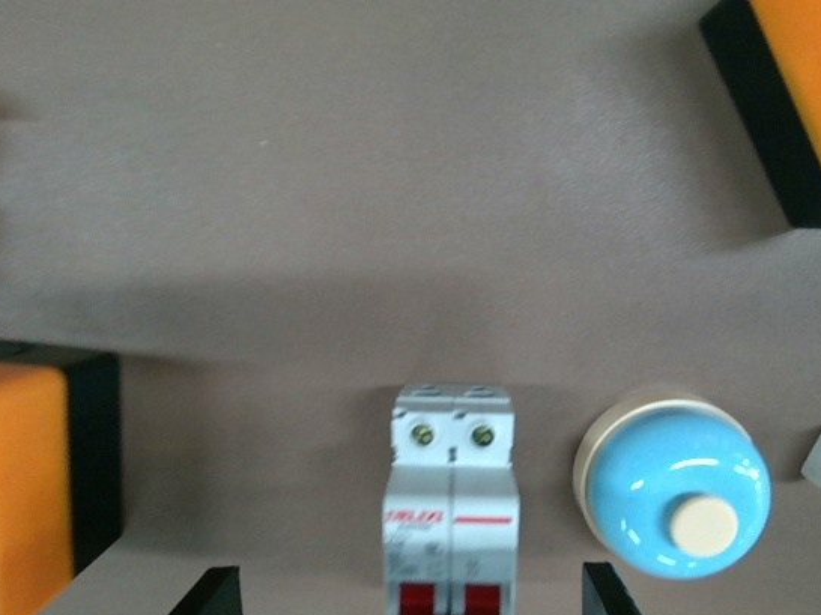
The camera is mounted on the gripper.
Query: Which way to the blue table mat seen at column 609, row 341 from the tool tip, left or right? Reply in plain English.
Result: I don't see a blue table mat.
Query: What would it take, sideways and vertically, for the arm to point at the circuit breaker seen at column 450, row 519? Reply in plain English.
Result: Translate 1 centimeter to the right and 2 centimeters up.
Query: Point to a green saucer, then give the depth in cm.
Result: I can't spot any green saucer.
